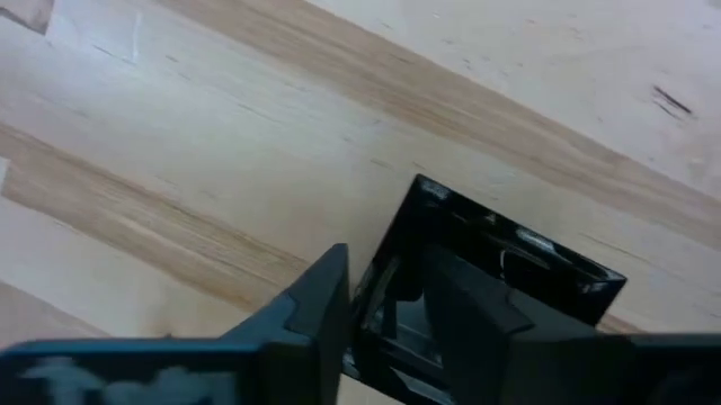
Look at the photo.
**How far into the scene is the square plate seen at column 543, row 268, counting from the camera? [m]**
0.102

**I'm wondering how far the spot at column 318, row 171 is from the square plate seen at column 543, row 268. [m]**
0.071

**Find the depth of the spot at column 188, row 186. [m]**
0.118

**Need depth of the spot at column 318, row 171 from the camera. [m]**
0.113

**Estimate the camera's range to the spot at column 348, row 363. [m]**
0.115

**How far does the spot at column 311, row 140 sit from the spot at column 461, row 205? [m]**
0.049

